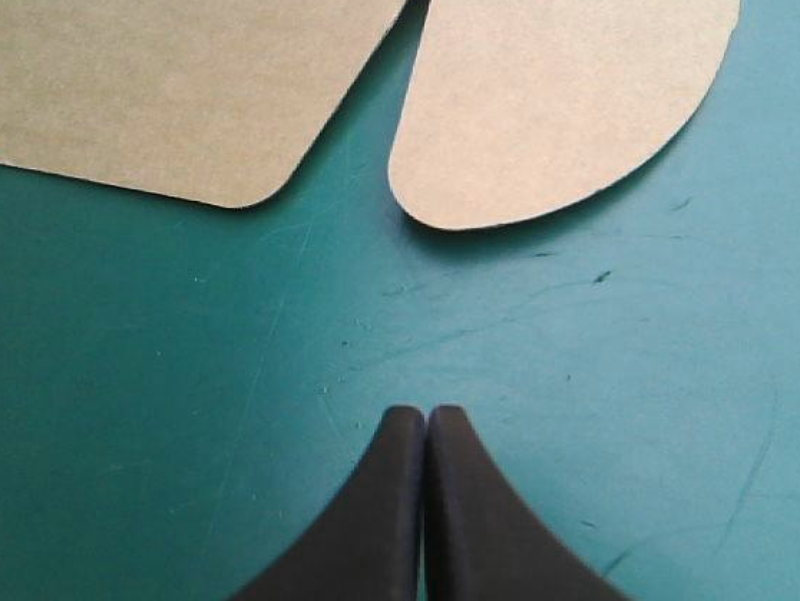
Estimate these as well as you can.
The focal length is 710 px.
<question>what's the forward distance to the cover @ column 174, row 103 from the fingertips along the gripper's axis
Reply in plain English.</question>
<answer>About 0.146 m.</answer>
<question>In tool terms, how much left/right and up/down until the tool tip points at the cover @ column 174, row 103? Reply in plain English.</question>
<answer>Adjust 0.085 m left and 0.040 m up.</answer>
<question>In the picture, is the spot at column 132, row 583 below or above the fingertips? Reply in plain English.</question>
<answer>The spot at column 132, row 583 appears below the fingertips in the picture.</answer>
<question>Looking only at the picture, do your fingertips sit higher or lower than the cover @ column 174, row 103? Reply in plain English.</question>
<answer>In the picture, the fingertips appear lower than the cover @ column 174, row 103.</answer>
